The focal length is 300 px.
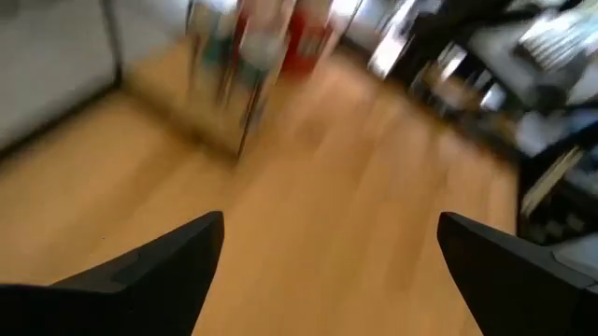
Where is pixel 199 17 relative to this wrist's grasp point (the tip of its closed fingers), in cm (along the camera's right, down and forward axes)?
(-12.1, -18.6, 21.5)

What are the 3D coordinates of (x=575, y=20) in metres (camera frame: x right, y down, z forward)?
(1.004, -0.555, 1.102)

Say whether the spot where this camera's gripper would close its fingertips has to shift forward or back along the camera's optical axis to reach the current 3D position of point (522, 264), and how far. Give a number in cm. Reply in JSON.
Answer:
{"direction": "back", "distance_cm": 4.0}

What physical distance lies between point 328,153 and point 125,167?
31.0cm

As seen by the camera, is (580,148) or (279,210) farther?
(580,148)

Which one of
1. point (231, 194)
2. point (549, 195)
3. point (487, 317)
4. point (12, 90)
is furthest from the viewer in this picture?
point (12, 90)

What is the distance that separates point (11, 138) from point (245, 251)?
313 mm

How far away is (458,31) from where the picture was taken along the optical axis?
23.19 inches

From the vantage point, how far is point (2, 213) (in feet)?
1.066

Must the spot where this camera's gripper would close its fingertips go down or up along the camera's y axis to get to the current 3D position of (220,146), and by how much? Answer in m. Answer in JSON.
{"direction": "up", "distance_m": 0.054}

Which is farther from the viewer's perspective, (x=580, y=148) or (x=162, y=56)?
(x=580, y=148)

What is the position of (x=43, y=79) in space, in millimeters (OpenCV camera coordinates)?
(-1130, -400, 1308)

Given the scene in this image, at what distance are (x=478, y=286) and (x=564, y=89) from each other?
0.971 meters

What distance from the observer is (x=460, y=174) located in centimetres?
62.6

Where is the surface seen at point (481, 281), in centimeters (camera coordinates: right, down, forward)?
(5.0, 3.1, 8.4)

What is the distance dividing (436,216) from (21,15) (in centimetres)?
198.4

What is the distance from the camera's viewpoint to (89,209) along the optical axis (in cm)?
35.7

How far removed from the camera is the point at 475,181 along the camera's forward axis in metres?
0.630

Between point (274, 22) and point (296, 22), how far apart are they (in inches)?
2.33

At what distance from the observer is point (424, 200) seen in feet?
1.818

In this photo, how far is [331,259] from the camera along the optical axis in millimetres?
433

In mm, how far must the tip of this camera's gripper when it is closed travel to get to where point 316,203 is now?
363

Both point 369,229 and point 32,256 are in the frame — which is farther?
point 369,229

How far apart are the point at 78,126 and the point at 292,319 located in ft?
1.243

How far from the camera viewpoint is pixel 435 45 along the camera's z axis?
0.621 metres

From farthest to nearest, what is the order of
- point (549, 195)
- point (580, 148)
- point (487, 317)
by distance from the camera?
point (549, 195)
point (580, 148)
point (487, 317)

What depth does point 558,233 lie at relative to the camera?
2.439 feet
